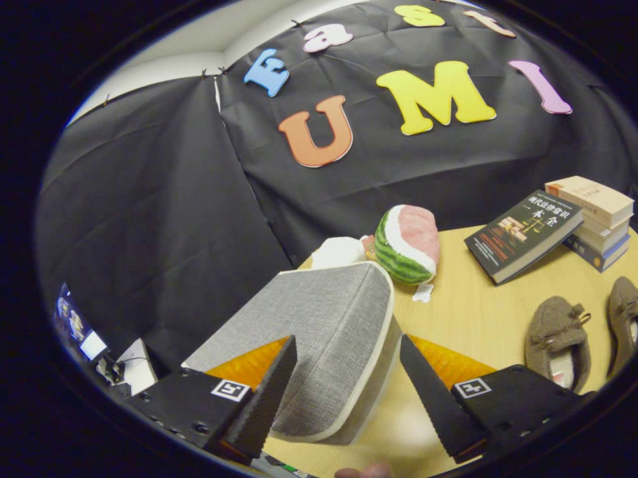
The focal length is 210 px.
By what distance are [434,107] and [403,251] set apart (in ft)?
1.934

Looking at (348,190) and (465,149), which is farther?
(348,190)

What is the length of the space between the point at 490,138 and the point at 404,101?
1.076 ft

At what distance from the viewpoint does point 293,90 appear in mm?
725

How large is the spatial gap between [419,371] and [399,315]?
30.4cm

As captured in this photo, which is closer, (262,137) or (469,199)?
(469,199)

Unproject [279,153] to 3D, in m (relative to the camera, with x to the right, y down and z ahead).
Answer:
(-0.195, -0.446, 0.903)

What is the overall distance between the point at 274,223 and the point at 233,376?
103.7 cm

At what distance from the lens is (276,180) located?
950 millimetres

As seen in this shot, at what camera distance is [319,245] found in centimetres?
102.0

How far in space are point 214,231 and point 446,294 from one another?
94.7 centimetres

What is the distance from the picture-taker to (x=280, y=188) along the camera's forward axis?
957 mm

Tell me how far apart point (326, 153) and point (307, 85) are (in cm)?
39.3

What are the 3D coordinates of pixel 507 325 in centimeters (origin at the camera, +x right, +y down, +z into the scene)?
(29.1, 16.2, 21.0)

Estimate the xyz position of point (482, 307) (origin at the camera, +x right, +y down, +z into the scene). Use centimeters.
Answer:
(28.5, 14.2, 27.9)

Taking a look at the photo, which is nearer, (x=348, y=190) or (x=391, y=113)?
(x=391, y=113)

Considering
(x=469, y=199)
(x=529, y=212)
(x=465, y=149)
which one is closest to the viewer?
(x=529, y=212)

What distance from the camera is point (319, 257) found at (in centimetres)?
55.2

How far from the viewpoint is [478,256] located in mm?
364

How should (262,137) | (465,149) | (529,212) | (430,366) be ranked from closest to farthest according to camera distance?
(430,366), (529,212), (465,149), (262,137)

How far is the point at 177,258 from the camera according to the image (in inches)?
31.45

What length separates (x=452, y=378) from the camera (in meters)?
0.067

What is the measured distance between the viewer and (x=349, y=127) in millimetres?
696
